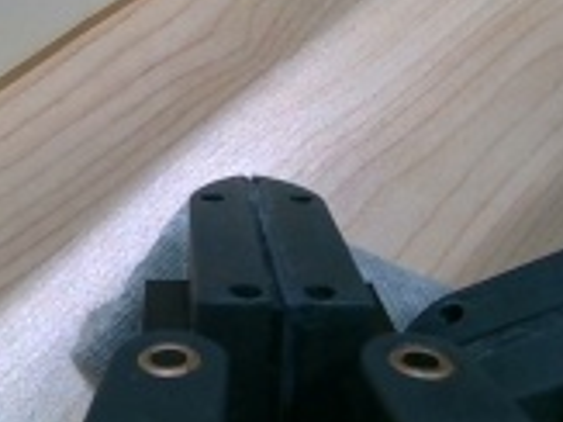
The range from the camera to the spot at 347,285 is 0.08 m.
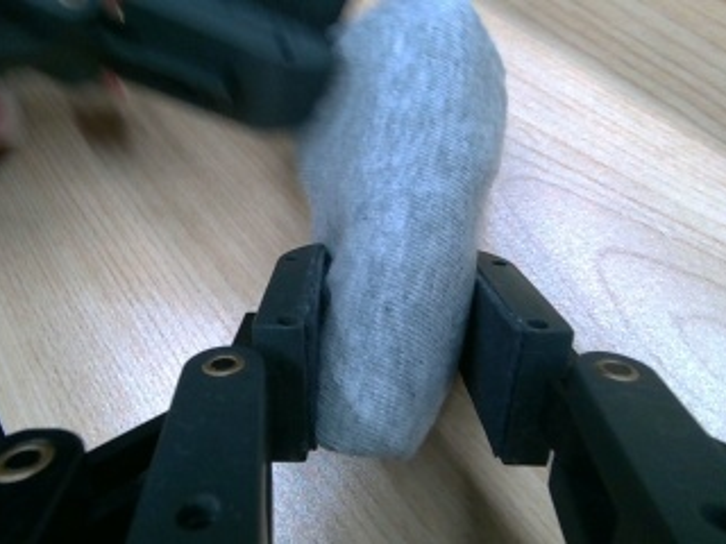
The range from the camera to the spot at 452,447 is 0.10 m.
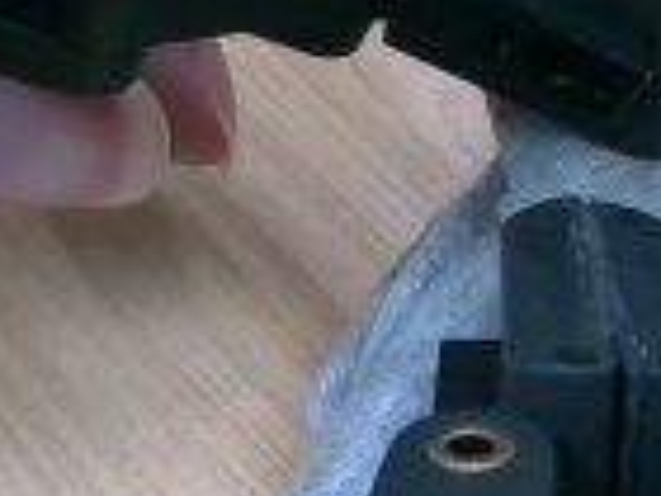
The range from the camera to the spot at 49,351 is 0.15 m.
